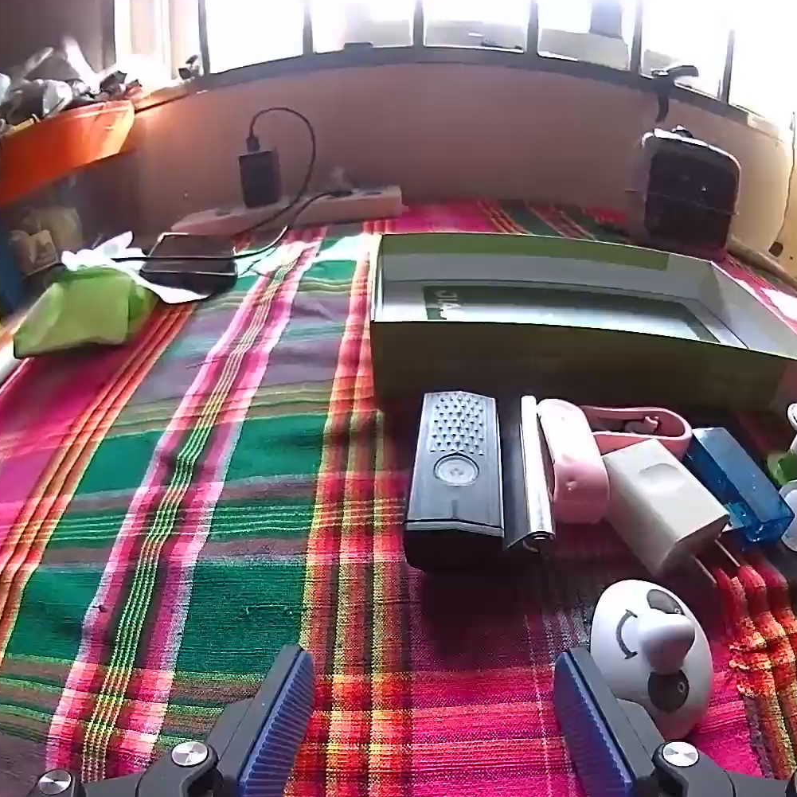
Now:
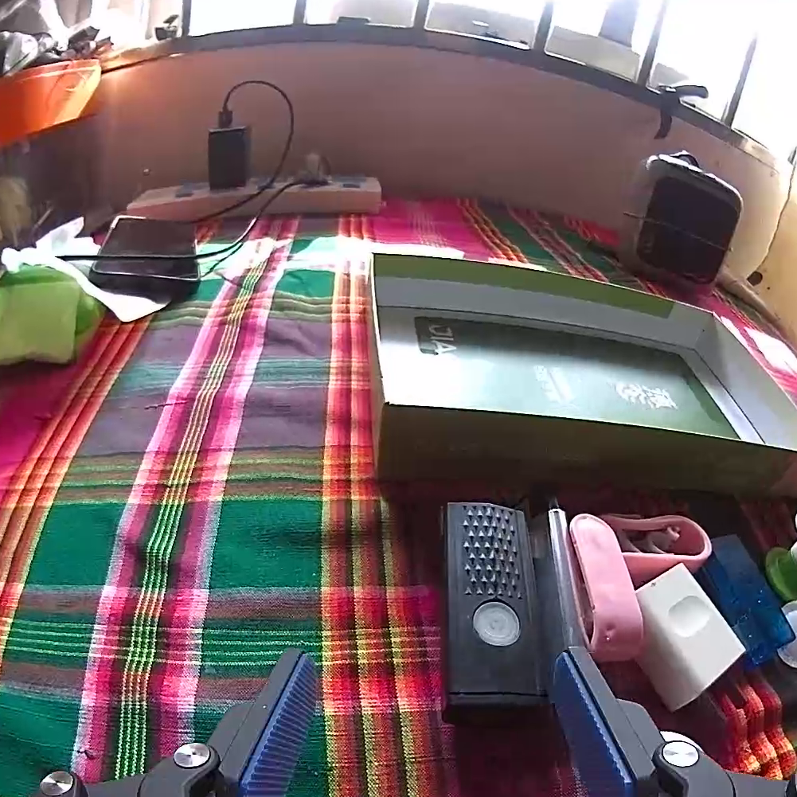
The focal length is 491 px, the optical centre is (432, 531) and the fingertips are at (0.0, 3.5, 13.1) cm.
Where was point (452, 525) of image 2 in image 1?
[426, 408]
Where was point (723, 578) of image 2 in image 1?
[709, 461]
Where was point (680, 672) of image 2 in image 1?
[652, 525]
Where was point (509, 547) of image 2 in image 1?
[476, 419]
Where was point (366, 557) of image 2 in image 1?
[360, 451]
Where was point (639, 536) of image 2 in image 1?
[617, 424]
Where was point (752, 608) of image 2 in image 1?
[744, 489]
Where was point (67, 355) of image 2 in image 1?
[121, 337]
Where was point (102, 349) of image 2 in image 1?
[152, 332]
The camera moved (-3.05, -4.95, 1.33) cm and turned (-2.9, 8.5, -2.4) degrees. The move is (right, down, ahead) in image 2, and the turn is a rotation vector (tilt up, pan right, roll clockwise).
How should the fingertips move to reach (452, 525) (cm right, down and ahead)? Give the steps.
Same point in image 1: (426, 408)
Lens distortion: small
Corrected for the turn = (426, 408) rotated by (2.9, -8.5, 2.4) degrees = (358, 378)
Disparity in y = 378 − 525 = -147 px
Pixels from centre = 378 − 531 = -153 px
Depth = (focal length × move down − pixels from centre × move ahead) ÷ disparity = (491 × (-4.95) − (-153) × 1.33) ÷ (-147) = (-2430.45 − (-203.49)) ÷ (-147) = -2226.96 ÷ (-147) = 15.1 cm
Right of the camera = (x − centre x) × depth ÷ focal length = (452 − 432) × 15.1 ÷ 491 = 0.6 cm
Down from the camera = (y − centre y) × depth ÷ focal length = (525 − 531) × 15.1 ÷ 491 = -0.2 cm
From the fingertips = (right, down, depth) − fingertips = (0.6, -0.2, 15.1) − (0.0, 3.5, 13.1) = (0.6, -3.7, 2.0) cm
Between the fingers? no
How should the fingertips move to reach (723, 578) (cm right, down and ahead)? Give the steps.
Same point in image 1: (709, 461)
Lens distortion: too large to triangulate
Depth ≈ 16.4 cm
Right of the camera ≈ 11.1 cm
Down from the camera ≈ 1.8 cm
From the fingertips = (right, down, depth) − fingertips = (11.1, 1.8, 16.4) − (0.0, 3.5, 13.1) = (11.1, -1.7, 3.3) cm
Between the fingers? no
